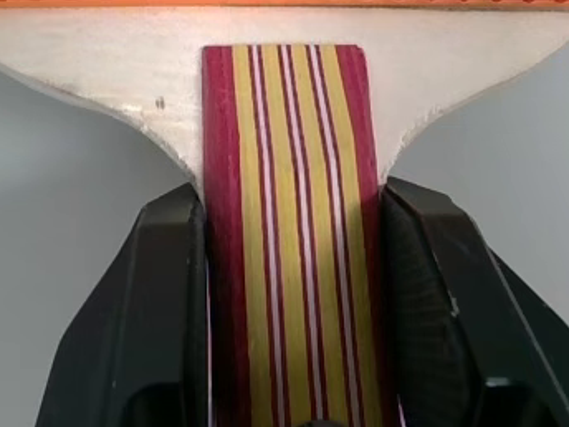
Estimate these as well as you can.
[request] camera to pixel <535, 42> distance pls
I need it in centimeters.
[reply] Around 10.6 centimeters.
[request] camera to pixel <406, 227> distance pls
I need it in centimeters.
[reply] Around 8.0 centimeters.
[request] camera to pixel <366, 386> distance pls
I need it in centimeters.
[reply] Around 8.2 centimeters.
